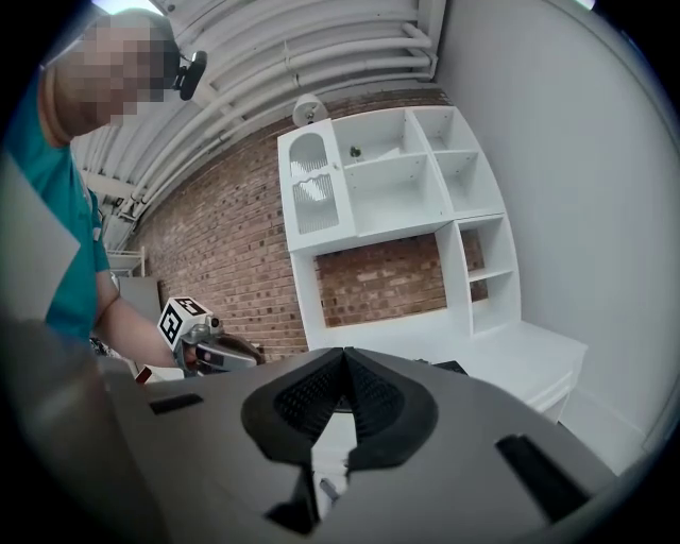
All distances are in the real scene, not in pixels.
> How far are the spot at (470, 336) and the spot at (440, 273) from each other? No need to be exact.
Around 408 millimeters
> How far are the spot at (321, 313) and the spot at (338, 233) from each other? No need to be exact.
Around 482 millimeters
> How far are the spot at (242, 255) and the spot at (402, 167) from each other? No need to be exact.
Around 1180 millimeters
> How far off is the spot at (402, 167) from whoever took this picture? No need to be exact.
Around 673 millimeters
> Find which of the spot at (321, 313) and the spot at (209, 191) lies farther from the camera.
The spot at (209, 191)
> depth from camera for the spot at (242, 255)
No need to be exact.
Around 1090 millimeters
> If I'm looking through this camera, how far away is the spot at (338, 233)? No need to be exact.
Around 630 millimeters
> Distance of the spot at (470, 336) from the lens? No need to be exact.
Around 565 millimeters
